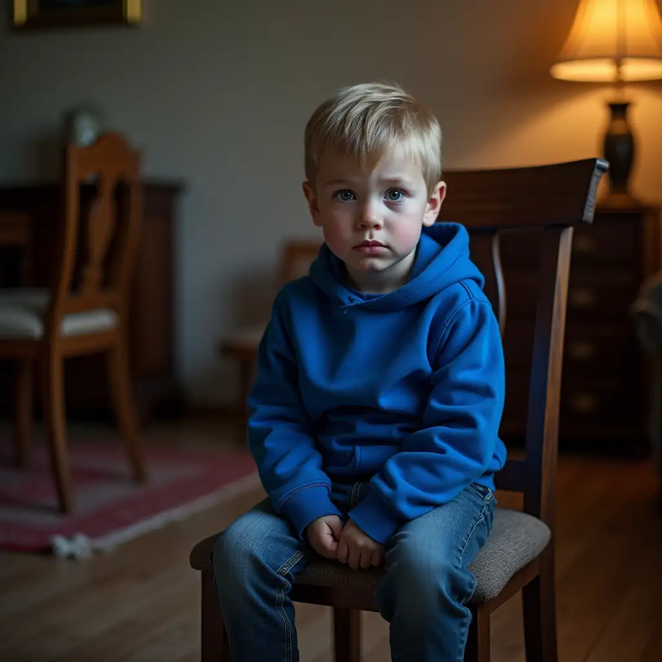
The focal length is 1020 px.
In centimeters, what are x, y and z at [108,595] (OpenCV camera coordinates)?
(-46, 55, 211)

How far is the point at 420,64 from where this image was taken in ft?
12.6

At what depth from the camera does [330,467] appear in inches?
50.4

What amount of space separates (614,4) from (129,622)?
2466mm

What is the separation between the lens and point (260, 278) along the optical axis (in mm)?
4199

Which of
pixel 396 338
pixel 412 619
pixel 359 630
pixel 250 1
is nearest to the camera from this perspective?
pixel 412 619

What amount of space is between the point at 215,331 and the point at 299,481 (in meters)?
3.10

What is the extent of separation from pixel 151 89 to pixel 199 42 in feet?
0.98

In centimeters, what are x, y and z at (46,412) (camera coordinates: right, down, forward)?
(-75, 21, 268)

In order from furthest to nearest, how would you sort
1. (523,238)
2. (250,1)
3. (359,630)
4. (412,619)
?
(250,1) → (523,238) → (359,630) → (412,619)

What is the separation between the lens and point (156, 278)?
4117mm

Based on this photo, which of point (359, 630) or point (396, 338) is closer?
point (396, 338)

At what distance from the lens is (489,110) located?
3.78 meters

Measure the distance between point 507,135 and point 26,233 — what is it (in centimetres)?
189

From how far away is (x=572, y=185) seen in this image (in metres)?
1.38

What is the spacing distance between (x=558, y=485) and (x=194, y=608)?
52.9 inches

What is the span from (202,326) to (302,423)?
9.95 ft

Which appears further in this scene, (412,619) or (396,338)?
(396,338)

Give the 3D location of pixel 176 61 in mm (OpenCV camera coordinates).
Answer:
(-643, -1118, 4246)

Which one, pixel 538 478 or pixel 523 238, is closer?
pixel 538 478

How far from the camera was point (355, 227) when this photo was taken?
1.25 metres

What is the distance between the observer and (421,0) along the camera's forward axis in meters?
3.82

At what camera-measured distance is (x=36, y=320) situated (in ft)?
8.86
